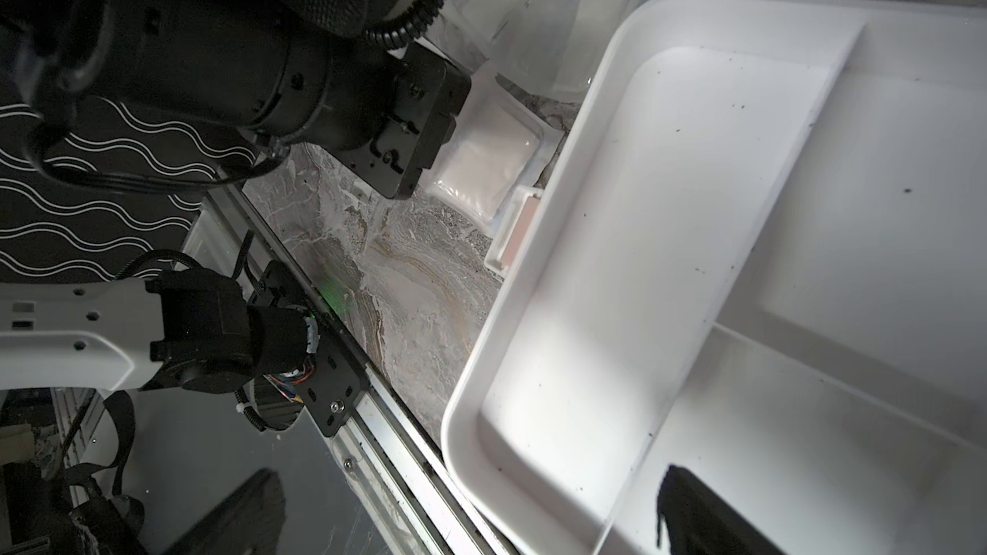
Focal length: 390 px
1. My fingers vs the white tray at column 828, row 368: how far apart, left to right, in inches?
right 5 in
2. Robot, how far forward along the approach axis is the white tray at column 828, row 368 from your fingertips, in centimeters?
5 cm
